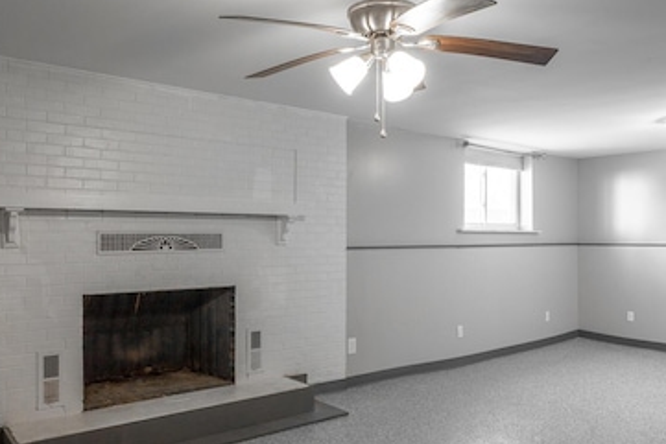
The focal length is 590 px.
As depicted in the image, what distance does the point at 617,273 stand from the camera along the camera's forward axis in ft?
23.6

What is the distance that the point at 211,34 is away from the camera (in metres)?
3.13

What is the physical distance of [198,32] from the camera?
3.11 m

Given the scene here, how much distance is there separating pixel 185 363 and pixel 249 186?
153 centimetres

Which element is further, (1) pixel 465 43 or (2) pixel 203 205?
(2) pixel 203 205

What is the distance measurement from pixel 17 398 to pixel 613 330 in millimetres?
6453

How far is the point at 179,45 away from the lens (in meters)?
3.33

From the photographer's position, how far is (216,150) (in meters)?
4.51

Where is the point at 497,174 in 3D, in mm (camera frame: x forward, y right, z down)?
(6835, 1913, -554)

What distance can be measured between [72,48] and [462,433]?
344 cm

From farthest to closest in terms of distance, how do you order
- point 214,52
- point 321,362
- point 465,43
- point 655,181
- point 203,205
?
point 655,181 > point 321,362 > point 203,205 > point 214,52 > point 465,43

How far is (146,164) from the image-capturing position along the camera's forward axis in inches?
164

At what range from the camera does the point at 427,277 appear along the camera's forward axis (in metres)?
5.82

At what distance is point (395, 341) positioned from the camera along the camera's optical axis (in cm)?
558

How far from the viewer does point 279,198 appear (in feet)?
15.9

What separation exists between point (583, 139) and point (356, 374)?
3391 millimetres

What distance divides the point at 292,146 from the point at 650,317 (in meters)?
4.80

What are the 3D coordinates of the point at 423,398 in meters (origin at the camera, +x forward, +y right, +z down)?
(4.88, 0.75, 1.47)

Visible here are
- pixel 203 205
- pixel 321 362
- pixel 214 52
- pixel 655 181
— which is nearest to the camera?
pixel 214 52

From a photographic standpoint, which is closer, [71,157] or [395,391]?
[71,157]

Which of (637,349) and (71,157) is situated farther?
(637,349)

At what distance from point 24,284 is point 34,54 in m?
1.37

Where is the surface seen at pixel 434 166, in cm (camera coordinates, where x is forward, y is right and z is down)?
(598, 103, -56)
